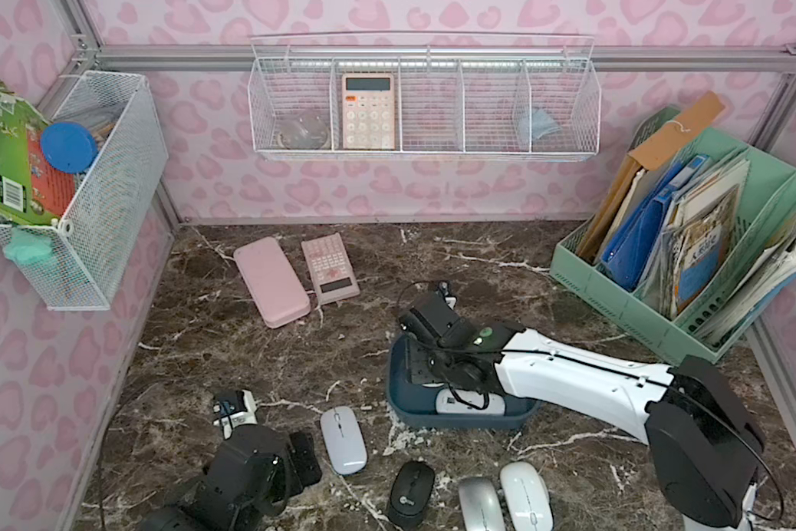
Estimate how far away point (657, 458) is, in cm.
50.2
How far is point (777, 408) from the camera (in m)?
0.95
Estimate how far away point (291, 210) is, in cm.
125.7
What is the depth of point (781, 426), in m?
0.93
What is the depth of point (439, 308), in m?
0.71
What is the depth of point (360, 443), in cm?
90.4
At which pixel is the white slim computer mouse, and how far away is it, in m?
(348, 452), 0.897 m
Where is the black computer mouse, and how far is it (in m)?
(414, 480), 0.857 m
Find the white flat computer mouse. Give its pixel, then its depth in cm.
(529, 502), 82.9 cm
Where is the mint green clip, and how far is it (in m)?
(26, 246), 0.642 m
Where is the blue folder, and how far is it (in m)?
(623, 260), 1.011 m
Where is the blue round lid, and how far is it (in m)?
(70, 147), 0.758 m
